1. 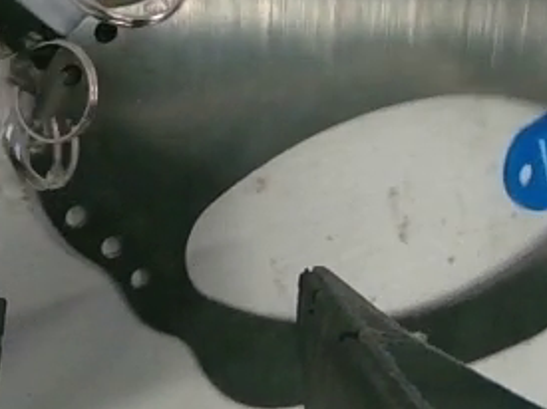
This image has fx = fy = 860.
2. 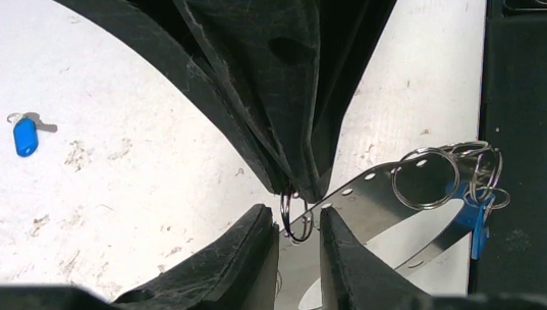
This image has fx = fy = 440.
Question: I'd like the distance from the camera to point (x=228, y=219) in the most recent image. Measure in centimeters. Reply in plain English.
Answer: Measured from the camera, point (x=228, y=219) in the most recent image is 34.2 centimetres away.

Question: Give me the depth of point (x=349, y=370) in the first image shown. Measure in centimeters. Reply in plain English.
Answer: Measured from the camera, point (x=349, y=370) in the first image shown is 10.2 centimetres away.

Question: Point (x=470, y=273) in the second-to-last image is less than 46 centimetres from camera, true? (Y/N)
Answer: Y

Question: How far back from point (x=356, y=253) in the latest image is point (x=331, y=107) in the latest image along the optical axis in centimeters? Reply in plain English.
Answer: The front-to-back separation from point (x=356, y=253) in the latest image back to point (x=331, y=107) in the latest image is 3.0 centimetres.

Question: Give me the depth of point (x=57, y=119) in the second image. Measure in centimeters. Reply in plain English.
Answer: The distance between the lens and point (x=57, y=119) in the second image is 46.3 centimetres.

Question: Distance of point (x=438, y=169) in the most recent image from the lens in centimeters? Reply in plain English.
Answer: The distance from the camera to point (x=438, y=169) in the most recent image is 15.2 centimetres.

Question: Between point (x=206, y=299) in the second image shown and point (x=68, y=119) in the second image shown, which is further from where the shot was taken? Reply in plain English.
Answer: Of point (x=68, y=119) in the second image shown and point (x=206, y=299) in the second image shown, the more remote from the camera is point (x=68, y=119) in the second image shown.

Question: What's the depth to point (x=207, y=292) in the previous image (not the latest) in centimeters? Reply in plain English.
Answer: The photo places point (x=207, y=292) in the previous image (not the latest) at a depth of 17.8 centimetres.

